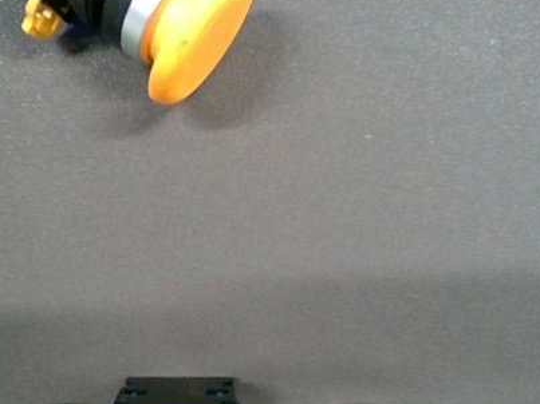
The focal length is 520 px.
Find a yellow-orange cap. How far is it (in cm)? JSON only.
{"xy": [196, 23], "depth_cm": 11.1}
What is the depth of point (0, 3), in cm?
14.4
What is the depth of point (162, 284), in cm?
15.3
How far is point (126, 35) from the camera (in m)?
0.120
